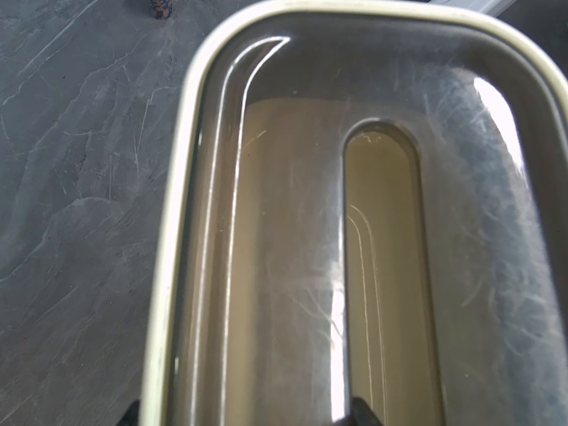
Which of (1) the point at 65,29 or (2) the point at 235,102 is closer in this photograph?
(2) the point at 235,102

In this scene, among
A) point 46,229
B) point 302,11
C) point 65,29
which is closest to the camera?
point 302,11

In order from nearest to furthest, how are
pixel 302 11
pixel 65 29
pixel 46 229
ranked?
pixel 302 11 → pixel 46 229 → pixel 65 29

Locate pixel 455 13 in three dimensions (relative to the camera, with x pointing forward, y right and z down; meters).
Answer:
(0.117, 0.052, -0.057)

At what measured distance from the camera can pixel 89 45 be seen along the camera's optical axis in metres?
0.55

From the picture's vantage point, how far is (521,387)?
92 mm

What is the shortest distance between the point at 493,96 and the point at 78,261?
0.49m

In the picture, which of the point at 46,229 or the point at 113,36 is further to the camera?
the point at 113,36

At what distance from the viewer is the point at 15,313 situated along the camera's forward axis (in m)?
0.43

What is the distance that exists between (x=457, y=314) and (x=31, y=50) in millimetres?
681

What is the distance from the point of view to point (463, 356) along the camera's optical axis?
0.09 meters

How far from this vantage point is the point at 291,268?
0.10 meters

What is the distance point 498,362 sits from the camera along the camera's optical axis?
0.307 ft

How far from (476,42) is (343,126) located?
4.8 centimetres

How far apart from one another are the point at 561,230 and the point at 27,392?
1.731 ft

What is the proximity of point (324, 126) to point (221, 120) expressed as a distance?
30mm

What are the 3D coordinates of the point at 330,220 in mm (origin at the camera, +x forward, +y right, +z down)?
(101, 12, 2)

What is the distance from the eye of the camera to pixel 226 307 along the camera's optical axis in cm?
9.0

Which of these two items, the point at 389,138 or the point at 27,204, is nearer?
the point at 389,138

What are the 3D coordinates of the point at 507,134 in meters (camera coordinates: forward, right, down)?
(0.113, 0.064, -0.021)

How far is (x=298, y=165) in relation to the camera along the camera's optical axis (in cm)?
10.4

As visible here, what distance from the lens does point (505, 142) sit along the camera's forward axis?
11.2 cm

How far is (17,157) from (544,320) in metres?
0.60
